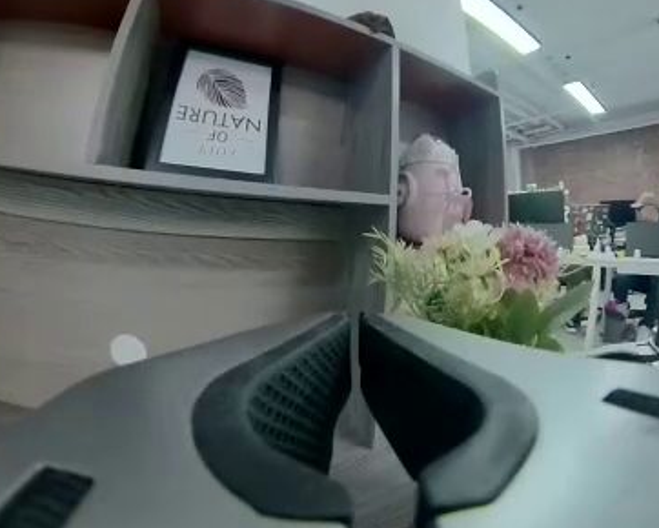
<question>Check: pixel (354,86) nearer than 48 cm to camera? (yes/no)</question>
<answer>yes</answer>
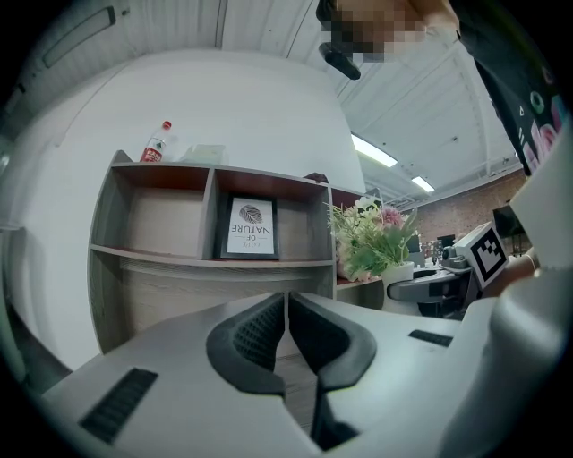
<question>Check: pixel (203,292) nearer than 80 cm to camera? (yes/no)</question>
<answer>yes</answer>
